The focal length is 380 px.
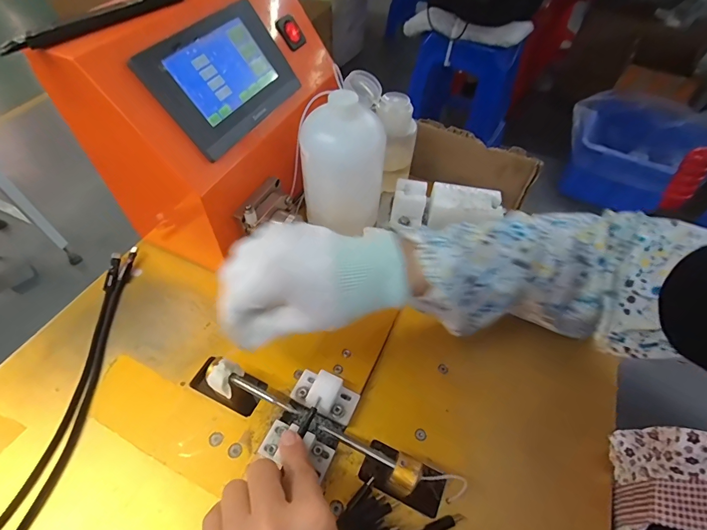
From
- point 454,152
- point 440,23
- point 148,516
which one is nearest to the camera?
point 148,516

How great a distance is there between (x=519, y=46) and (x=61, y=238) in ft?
5.134

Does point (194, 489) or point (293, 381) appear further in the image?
point (293, 381)

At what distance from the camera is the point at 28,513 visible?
25.9 cm

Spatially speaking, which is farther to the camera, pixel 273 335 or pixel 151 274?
pixel 151 274

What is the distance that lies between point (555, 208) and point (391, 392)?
150.2 centimetres

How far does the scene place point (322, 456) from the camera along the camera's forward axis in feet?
0.886

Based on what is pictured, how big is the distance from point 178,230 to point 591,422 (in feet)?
1.417

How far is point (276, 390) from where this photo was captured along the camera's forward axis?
1.020 feet

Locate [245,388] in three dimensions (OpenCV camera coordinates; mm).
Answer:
(-80, 92, 279)

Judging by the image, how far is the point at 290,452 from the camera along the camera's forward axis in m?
0.246

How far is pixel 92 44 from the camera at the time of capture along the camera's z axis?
248 mm

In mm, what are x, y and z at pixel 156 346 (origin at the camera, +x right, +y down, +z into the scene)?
(-174, 72, 331)

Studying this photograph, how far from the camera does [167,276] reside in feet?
1.242

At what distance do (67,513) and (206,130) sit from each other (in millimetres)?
290

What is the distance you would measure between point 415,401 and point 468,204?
0.196 m

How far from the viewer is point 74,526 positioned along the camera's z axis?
0.825ft

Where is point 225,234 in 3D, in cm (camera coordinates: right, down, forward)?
(-11.2, -2.7, 33.1)

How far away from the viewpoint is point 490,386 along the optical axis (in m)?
0.320

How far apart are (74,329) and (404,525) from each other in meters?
0.320

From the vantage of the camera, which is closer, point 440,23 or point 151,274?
point 151,274

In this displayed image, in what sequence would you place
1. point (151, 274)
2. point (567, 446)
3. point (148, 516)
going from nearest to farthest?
point (148, 516) → point (567, 446) → point (151, 274)

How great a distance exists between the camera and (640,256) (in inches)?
10.29
